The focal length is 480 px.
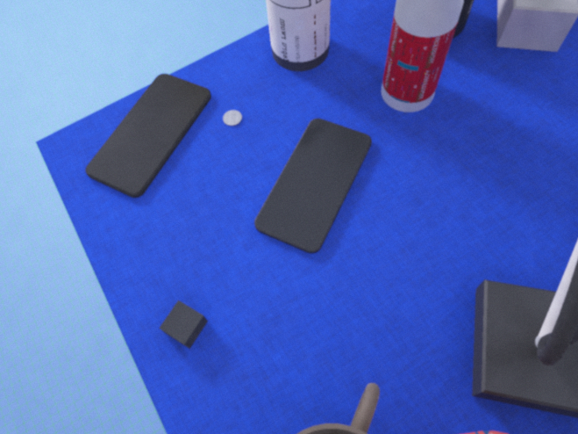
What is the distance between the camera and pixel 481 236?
45.5 cm

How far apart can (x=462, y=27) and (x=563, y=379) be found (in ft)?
1.273

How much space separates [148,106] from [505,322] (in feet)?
1.382

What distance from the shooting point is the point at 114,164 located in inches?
19.92

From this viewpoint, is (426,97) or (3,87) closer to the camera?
(426,97)

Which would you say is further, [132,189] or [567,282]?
[132,189]

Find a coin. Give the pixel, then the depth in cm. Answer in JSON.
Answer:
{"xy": [232, 118], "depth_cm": 53.2}

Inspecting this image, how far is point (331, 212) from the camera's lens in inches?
18.36

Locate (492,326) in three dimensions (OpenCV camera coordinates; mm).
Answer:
(163, 87, 389)

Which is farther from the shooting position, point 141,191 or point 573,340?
point 141,191

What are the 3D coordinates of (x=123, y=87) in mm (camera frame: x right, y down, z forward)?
(-591, -461, 1682)

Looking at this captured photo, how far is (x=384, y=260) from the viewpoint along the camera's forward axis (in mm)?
450

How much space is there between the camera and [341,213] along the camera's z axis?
474mm

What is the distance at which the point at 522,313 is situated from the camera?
393 millimetres

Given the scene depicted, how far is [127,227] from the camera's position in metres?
0.481

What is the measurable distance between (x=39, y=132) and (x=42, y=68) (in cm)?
30.3

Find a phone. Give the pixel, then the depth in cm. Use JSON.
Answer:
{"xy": [148, 135], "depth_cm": 52.1}

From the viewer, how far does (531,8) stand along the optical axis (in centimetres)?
50.7

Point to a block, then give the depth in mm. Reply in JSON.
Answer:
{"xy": [183, 324], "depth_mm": 412}

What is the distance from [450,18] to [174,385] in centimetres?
39.6
